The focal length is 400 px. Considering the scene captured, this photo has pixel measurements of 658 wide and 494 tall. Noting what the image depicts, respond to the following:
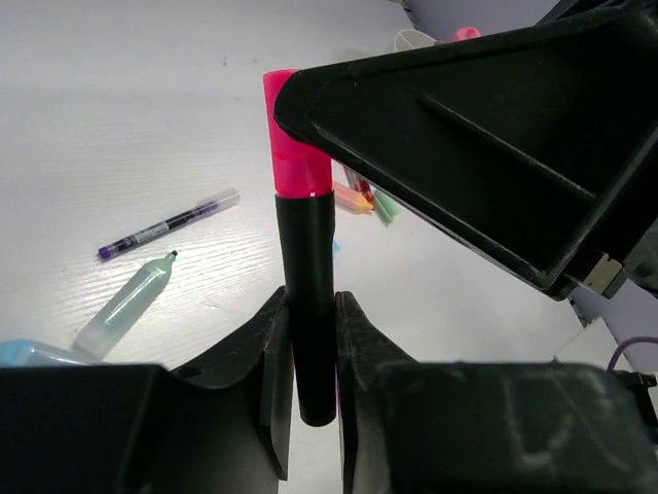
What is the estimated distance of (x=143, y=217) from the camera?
0.349 meters

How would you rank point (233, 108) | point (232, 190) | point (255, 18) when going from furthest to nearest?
point (255, 18) > point (233, 108) > point (232, 190)

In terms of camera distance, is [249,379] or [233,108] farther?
[233,108]

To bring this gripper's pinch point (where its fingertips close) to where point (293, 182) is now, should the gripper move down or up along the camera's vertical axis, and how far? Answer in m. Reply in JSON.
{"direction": "up", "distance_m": 0.036}

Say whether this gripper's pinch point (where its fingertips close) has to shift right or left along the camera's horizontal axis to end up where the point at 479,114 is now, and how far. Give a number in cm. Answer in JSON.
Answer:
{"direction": "right", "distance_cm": 4.2}

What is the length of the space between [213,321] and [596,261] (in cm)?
30.3

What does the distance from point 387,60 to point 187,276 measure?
0.297 metres

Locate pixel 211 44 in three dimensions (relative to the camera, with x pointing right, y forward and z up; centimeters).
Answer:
(-14.4, 47.7, 24.8)

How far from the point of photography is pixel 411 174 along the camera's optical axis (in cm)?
10.1

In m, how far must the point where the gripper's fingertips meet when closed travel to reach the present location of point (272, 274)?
0.252

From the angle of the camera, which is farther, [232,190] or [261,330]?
[232,190]

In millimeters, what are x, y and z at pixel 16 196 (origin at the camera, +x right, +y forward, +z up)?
(-240, 303, 43)

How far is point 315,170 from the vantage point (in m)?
0.111

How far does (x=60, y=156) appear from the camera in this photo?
0.332 m

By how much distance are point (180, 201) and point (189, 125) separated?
3.66 inches

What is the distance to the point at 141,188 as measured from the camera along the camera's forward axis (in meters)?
0.358

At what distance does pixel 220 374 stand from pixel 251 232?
0.337 metres

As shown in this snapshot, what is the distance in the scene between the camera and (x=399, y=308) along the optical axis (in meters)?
0.466

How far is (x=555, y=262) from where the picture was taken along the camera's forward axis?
0.323 feet

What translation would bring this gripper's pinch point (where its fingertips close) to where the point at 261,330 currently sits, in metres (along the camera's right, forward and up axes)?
(-0.012, -0.050, -0.003)

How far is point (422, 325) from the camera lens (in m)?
0.474

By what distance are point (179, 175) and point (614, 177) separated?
364 mm

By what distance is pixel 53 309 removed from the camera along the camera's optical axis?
0.942 ft

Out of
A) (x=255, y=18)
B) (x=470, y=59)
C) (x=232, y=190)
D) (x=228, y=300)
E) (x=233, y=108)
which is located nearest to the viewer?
(x=470, y=59)

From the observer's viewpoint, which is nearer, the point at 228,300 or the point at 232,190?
the point at 228,300

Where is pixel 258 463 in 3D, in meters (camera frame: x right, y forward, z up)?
(-0.012, 0.063, -0.033)

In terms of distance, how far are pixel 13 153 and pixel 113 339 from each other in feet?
0.554
